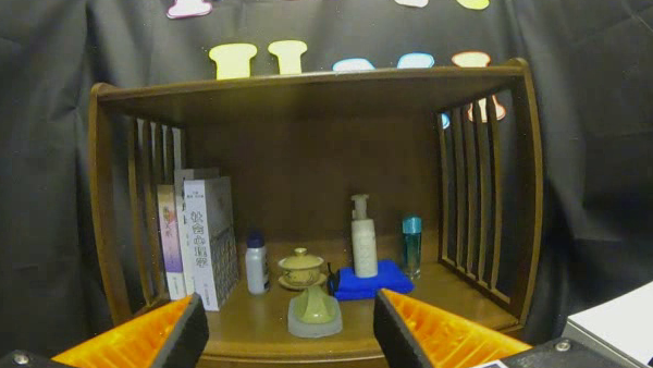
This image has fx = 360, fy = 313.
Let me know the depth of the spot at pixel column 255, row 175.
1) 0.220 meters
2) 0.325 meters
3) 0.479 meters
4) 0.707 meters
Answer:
4) 0.707 meters
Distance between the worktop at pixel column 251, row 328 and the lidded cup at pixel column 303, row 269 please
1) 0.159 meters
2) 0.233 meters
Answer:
1) 0.159 meters
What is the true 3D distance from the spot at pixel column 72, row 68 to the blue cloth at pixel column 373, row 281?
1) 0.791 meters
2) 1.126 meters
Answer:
2) 1.126 meters
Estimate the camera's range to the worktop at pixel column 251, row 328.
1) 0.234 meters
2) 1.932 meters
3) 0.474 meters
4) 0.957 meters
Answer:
3) 0.474 meters
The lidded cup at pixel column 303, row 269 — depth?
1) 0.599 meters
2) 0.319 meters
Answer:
1) 0.599 meters
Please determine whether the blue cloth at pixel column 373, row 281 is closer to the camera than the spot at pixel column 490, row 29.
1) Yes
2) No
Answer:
1) Yes
